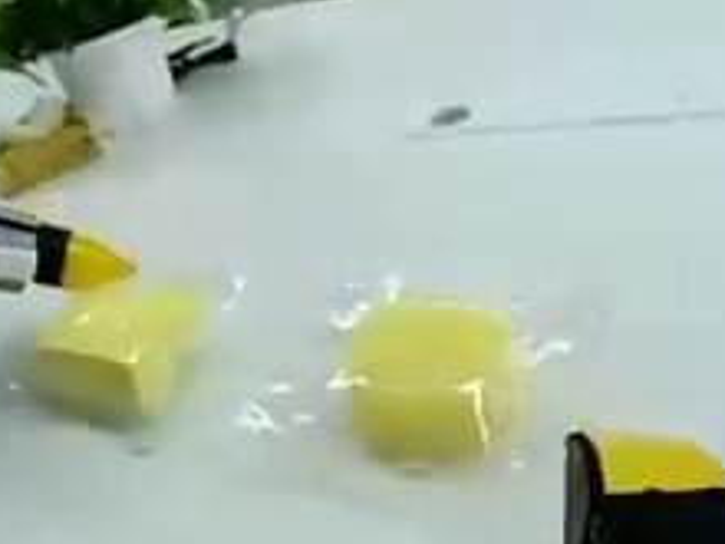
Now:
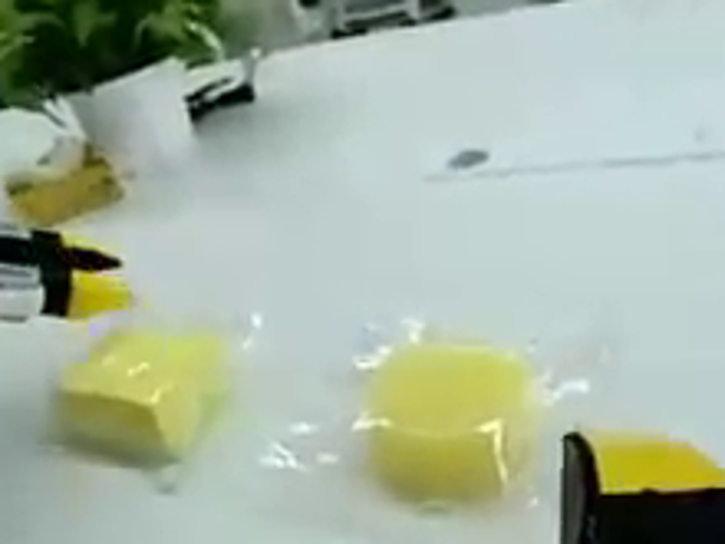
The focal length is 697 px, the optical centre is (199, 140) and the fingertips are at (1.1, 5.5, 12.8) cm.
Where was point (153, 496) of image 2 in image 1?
[129, 458]
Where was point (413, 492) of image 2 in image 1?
[392, 454]
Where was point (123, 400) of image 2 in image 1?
[98, 358]
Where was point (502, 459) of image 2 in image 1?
[483, 421]
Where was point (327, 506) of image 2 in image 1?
[303, 466]
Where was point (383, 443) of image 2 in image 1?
[362, 403]
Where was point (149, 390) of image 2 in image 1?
[127, 349]
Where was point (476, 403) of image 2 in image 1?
[456, 363]
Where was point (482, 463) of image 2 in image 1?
[463, 423]
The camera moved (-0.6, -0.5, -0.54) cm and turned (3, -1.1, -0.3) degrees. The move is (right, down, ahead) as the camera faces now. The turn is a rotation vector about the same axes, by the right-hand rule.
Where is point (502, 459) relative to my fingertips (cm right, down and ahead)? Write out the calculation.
In image 1: (483, 421)
Lens distortion: too large to triangulate
Depth ≈ 25.3 cm
Right of the camera ≈ 12.8 cm
Down from the camera ≈ 13.5 cm
From the fingertips = (right, down, depth) - fingertips = (12.8, 13.5, 25.3) - (1.1, 5.5, 12.8) = (11.7, 8.0, 12.5) cm
Between the fingers? no
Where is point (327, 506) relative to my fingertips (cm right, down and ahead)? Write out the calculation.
In image 1: (303, 466)
Lens distortion: too large to triangulate
Depth ≈ 28.6 cm
Right of the camera ≈ 5.9 cm
Down from the camera ≈ 16.9 cm
From the fingertips = (right, down, depth) - fingertips = (5.9, 16.9, 28.6) - (1.1, 5.5, 12.8) = (4.8, 11.4, 15.8) cm
Between the fingers? no
